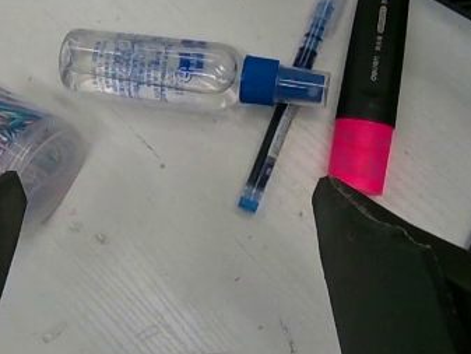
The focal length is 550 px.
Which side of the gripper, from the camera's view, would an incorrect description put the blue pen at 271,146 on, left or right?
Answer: left
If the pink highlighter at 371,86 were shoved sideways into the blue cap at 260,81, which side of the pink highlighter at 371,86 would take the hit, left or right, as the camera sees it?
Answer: left
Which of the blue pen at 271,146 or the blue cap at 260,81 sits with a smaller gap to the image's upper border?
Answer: the blue cap
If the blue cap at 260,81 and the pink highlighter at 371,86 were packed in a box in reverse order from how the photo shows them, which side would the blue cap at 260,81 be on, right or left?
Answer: right
